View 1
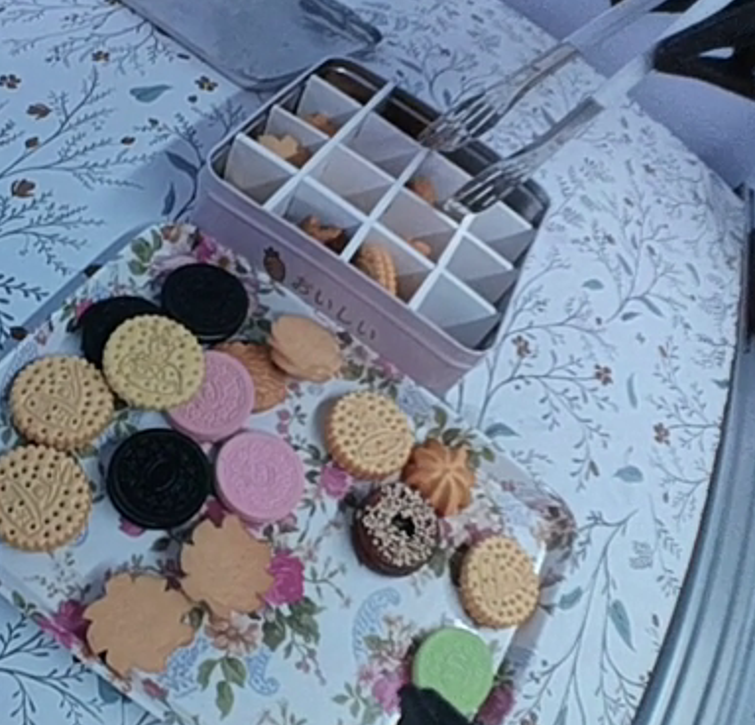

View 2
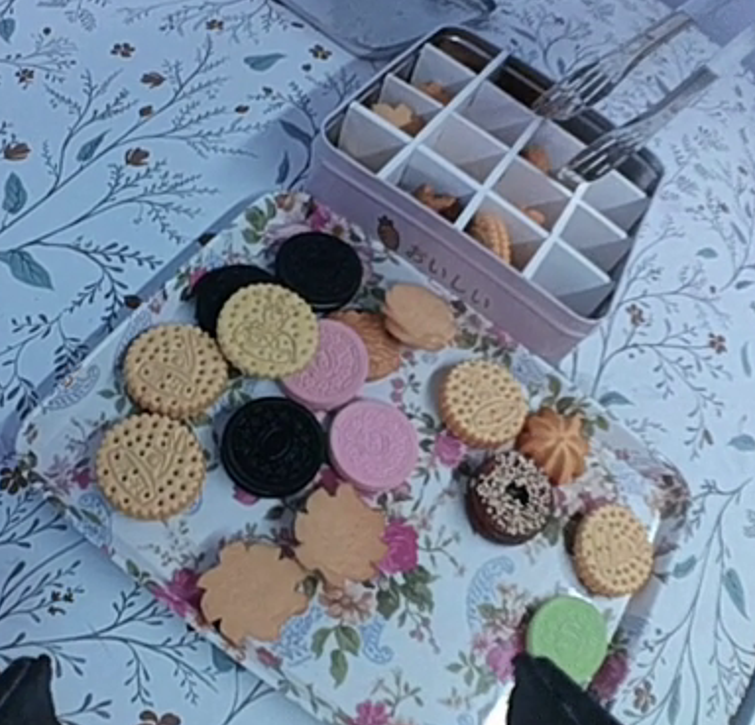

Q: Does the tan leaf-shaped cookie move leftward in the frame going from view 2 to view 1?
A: Yes.
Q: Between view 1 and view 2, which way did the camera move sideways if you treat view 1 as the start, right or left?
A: Left.
